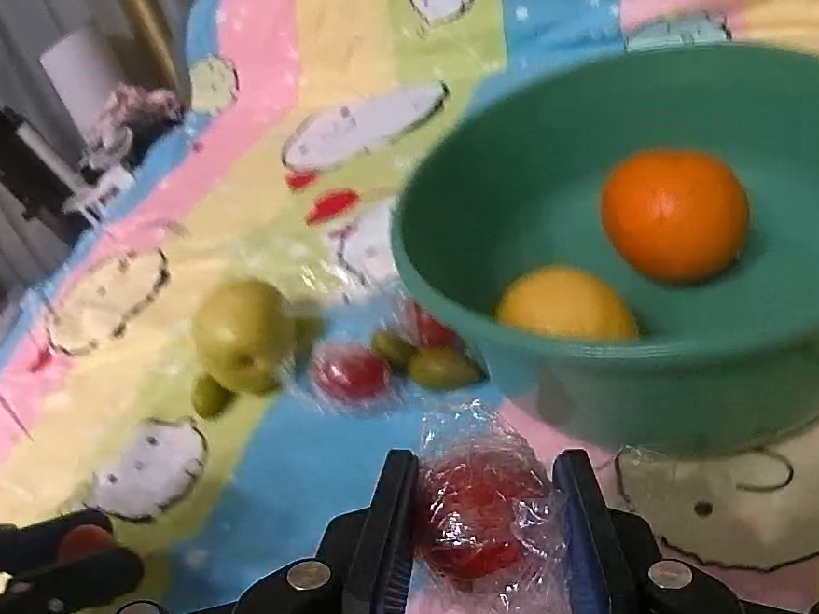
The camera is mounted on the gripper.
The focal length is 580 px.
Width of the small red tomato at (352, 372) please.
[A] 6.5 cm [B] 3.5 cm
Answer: B
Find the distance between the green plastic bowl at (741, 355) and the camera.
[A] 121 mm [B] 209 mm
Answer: A
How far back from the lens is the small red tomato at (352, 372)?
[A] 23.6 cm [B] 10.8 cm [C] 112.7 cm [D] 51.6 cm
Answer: A
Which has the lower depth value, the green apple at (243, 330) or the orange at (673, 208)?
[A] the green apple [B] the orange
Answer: B
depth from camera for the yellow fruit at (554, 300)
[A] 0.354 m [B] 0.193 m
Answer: B
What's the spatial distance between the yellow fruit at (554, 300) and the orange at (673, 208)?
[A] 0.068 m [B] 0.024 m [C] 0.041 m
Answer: A
